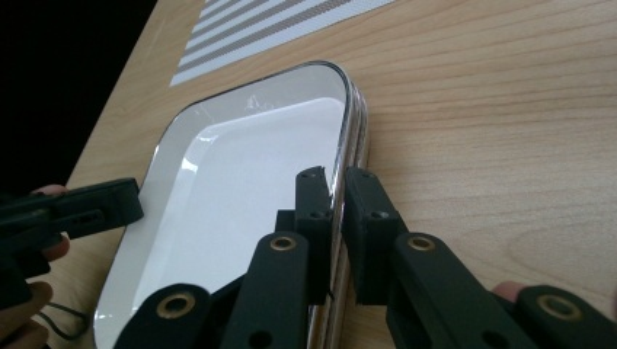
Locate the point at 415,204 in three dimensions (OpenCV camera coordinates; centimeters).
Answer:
(4.2, 1.2, 12.4)

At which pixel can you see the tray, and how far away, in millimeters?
[240,181], 183 millimeters

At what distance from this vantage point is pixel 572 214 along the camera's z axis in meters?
0.094

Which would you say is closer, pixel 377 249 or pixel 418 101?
pixel 377 249

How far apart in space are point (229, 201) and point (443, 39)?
0.454ft

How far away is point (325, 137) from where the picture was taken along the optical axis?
6.03 inches

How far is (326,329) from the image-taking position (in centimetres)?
8.6

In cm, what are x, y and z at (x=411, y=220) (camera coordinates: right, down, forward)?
(4.0, 1.8, 12.2)

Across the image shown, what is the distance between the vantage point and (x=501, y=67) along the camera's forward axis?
0.125 m

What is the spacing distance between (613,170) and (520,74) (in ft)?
0.152

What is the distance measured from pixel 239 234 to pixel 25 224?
11.6 centimetres

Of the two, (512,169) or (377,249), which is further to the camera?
(512,169)

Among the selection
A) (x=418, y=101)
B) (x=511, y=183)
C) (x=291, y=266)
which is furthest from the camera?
(x=418, y=101)

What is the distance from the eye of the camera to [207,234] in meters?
0.181

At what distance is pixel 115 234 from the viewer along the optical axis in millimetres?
273

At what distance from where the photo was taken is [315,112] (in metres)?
0.166

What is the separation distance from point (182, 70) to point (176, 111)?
0.058 m

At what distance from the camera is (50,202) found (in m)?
0.178
